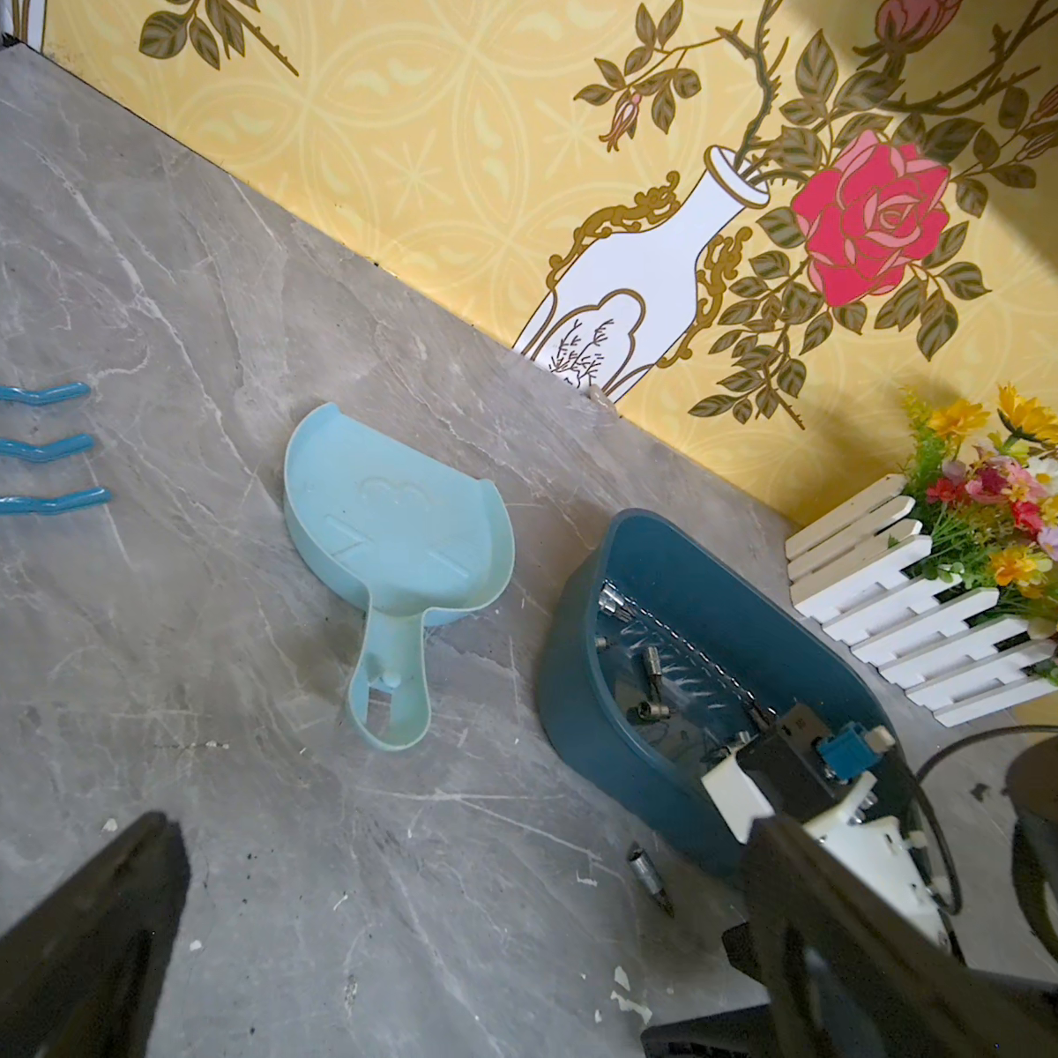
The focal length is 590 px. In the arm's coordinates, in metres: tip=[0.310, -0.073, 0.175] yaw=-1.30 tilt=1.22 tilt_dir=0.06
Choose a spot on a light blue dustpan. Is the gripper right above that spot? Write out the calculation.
Light blue dustpan: pixel (400, 531)
Spot straight below the gripper: (220, 955)
Error right in the image ~ 0.058 m
Error up in the image ~ 0.201 m
Image right, in the arm's axes = (cos(yaw), sin(yaw)) = (cos(-1.30), sin(-1.30)) = (0.267, -0.964)
Image up, in the arm's axes = (-sin(yaw), cos(yaw)) = (0.964, 0.267)
Move = error right * image right + error up * image up = 0.058 * (0.267, -0.964) + 0.201 * (0.964, 0.267) = (0.209, -0.002) m
New position = tip + move = (0.310, -0.073) + (0.209, -0.002) = (0.519, -0.075) m
Length of the move = sqrt(0.209**2 + (-0.002)**2) = 0.209 m
Lined up (within 0.02 m)? 0.209 >= 0.02, so no
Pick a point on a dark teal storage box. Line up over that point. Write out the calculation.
Dark teal storage box: pixel (647, 556)
Spot straight below the gripper: (220, 955)
Error right in the image ~ 0.225 m
Error up in the image ~ 0.217 m
Image right, in the arm's axes = (cos(yaw), sin(yaw)) = (cos(-1.30), sin(-1.30)) = (0.267, -0.964)
Image up, in the arm's axes = (-sin(yaw), cos(yaw)) = (0.964, 0.267)
Move = error right * image right + error up * image up = 0.225 * (0.267, -0.964) + 0.217 * (0.964, 0.267) = (0.269, -0.159) m
New position = tip + move = (0.310, -0.073) + (0.269, -0.159) = (0.579, -0.232) m
Length of the move = sqrt(0.269**2 + (-0.159)**2) = 0.312 m
Lined up to begin with (within 0.02 m)? 0.312 >= 0.02, so no
